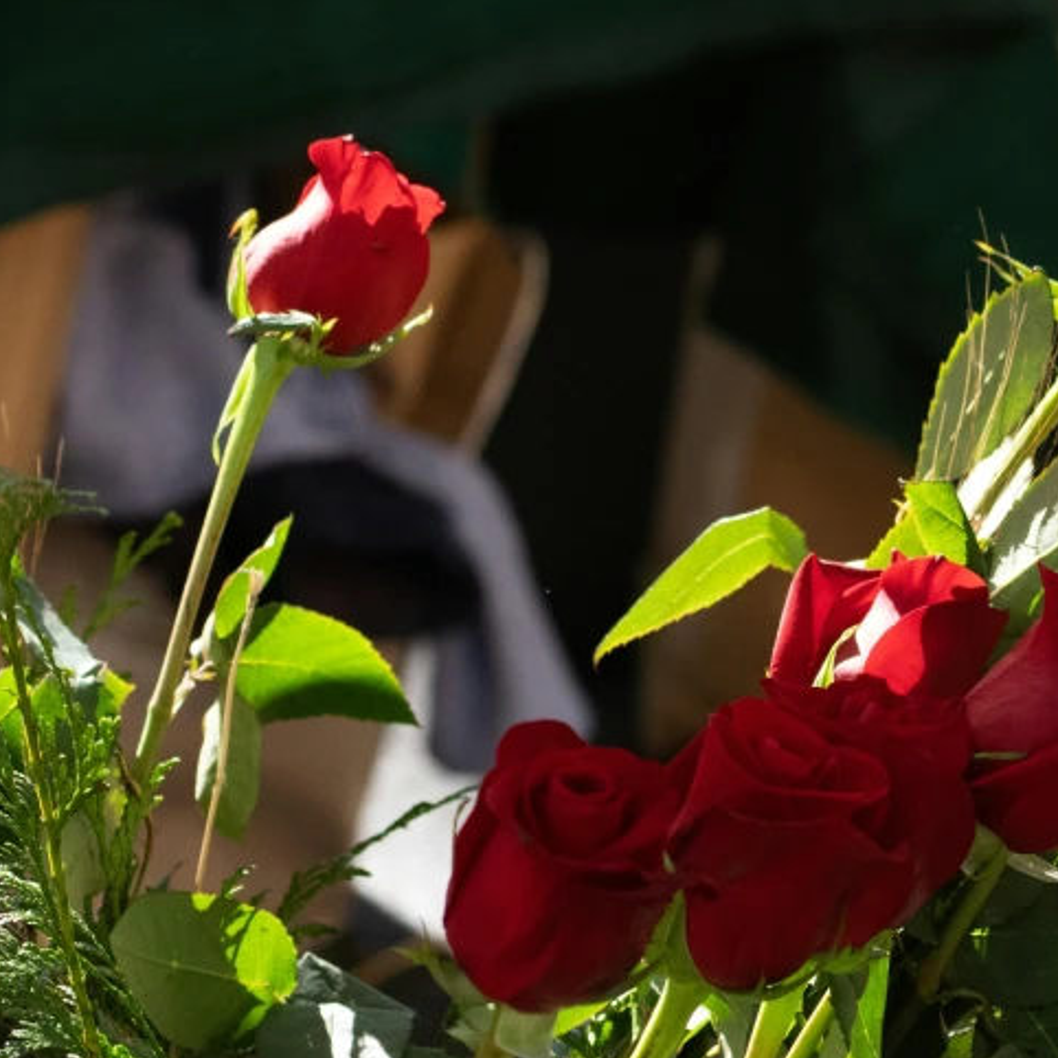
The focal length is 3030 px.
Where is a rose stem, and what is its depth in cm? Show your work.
Position in the image: (209, 538)
Opposite edges: (139, 784), (275, 341)
Size in pixels = √((275 - 139)² + (784 - 341)²) = 463 px
Actual size ≈ 11.9 cm
Depth = focal length · actual size / size in pixels = 3030 · 11.9 / 463 = 77.9 cm
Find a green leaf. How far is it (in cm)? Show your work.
Position in the image: (710, 573)
Opposite edges: (593, 650), (791, 521)
Size in pixels = √((791 - 593)² + (650 - 521)²) = 236 px
Actual size ≈ 6.3 cm
Depth = focal length · actual size / size in pixels = 3030 · 6.3 / 236 = 80.9 cm
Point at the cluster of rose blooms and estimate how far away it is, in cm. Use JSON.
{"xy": [927, 633], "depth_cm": 69.4}
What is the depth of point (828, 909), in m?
0.649
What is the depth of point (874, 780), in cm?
64.7
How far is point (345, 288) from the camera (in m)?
0.772
